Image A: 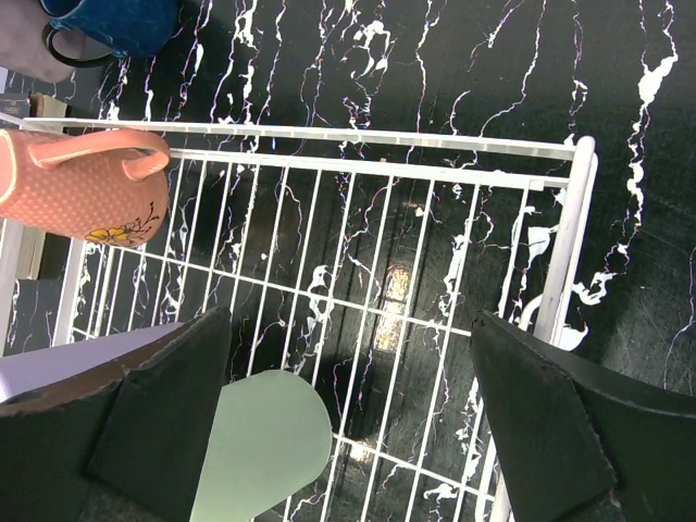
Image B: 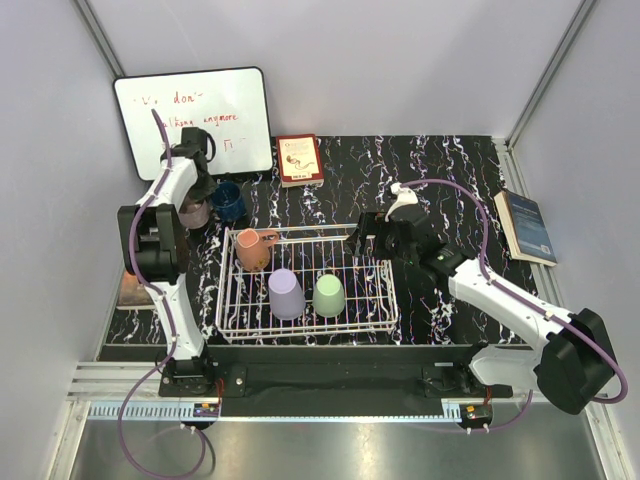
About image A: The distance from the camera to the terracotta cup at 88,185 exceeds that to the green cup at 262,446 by 6.9 centimeters.
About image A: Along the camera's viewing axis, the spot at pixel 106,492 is 7.6 centimeters out.
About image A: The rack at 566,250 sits 13.0 centimeters from the camera.
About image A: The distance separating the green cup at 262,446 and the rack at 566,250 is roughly 17.5 centimeters.
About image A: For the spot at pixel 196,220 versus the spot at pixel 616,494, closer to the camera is the spot at pixel 616,494.
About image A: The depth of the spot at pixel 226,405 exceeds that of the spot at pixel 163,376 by 12.7 centimeters.
